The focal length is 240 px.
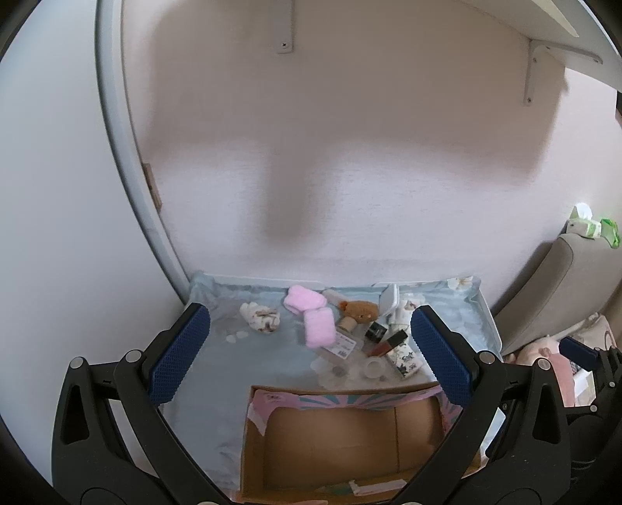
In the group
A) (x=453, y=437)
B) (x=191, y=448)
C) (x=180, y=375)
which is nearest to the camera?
(x=453, y=437)

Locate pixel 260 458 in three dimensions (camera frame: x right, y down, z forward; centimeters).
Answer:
(-7.0, 29.4, 25.3)

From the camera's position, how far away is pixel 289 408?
0.33m

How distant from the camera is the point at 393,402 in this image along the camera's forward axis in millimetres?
312

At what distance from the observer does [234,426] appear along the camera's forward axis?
0.944 feet

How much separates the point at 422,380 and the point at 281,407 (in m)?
0.25

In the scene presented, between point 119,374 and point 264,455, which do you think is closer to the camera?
point 119,374

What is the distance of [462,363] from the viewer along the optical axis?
0.06 m

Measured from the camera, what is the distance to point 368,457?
0.27 meters

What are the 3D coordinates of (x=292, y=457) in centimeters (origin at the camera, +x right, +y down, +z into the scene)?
(-2.4, 30.5, 27.0)

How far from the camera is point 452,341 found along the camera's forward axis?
74 millimetres

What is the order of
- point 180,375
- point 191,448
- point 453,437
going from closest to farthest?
point 453,437 → point 180,375 → point 191,448

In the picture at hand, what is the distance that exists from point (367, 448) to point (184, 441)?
0.29 m

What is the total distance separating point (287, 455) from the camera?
10.74 inches

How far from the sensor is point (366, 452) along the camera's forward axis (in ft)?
0.90

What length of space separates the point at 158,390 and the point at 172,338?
0.073 feet

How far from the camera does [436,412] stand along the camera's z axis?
310 millimetres

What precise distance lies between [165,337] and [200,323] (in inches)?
0.79

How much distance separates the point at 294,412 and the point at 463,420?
14.09 inches

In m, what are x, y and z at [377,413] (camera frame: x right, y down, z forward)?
(0.117, 0.259, 0.325)

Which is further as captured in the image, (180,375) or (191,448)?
(191,448)

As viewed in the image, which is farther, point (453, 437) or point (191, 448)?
point (191, 448)

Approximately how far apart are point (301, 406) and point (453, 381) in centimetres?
31.9
